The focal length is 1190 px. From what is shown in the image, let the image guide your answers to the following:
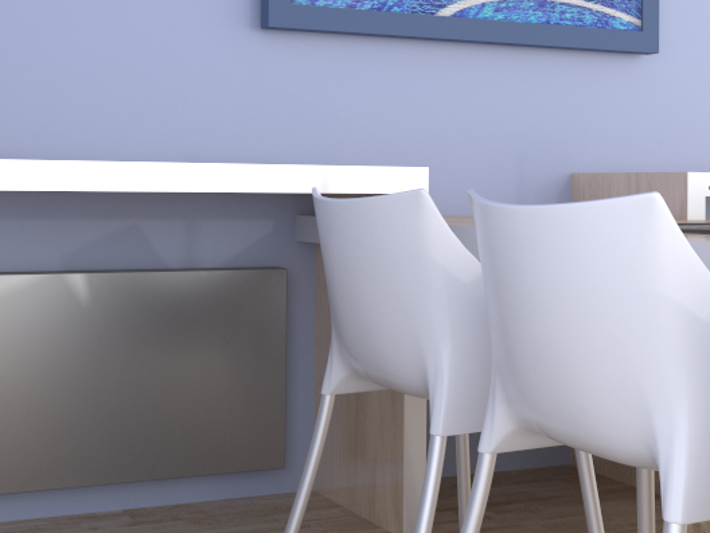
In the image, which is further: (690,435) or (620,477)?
(620,477)

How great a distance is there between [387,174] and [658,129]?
1.28 m

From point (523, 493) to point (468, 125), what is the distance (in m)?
0.99

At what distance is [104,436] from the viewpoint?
2.81 metres

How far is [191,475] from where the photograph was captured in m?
2.93

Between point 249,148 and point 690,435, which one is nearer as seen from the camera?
point 690,435

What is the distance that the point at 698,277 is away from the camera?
63.4 inches

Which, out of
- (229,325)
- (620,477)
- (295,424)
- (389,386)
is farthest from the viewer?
(620,477)

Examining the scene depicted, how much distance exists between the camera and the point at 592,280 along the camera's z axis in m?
1.66

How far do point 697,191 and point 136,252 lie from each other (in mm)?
1431

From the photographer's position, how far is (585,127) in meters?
3.52

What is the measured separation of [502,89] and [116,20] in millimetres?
1136

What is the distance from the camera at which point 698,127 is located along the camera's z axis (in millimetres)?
3721

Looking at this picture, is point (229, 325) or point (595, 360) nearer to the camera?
point (595, 360)

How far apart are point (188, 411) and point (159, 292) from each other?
0.98ft

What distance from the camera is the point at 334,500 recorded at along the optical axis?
3069 mm

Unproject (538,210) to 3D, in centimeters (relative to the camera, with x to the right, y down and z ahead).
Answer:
(26, -8, 170)

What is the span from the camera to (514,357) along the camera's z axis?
1.85 metres

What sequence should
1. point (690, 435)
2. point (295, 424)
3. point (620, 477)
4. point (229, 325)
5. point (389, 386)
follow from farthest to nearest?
1. point (620, 477)
2. point (295, 424)
3. point (229, 325)
4. point (389, 386)
5. point (690, 435)

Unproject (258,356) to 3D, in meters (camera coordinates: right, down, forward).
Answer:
(-0.24, 0.22, 2.99)

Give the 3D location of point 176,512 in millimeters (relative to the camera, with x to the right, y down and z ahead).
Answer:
(-434, 594, 2927)

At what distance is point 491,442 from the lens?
1.98 metres

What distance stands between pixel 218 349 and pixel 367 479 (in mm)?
474
